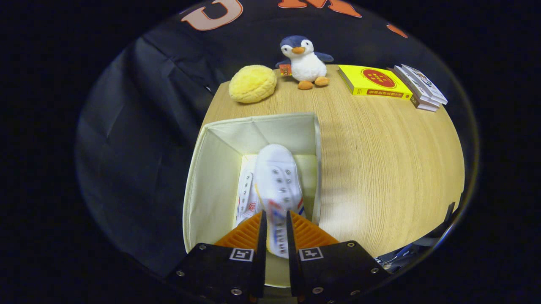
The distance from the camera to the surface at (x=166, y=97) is 21.4 inches.
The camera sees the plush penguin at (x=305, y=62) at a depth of 12.5 inches.
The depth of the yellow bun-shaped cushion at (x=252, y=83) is 13.6 inches.
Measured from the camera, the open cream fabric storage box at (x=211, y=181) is 9.2 inches away.
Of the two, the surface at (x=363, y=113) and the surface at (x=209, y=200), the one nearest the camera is the surface at (x=209, y=200).
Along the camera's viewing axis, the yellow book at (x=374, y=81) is 12.1 inches out.
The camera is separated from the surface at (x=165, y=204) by 21.6 inches.
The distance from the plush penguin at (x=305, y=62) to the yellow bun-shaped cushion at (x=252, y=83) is 7.1 inches.
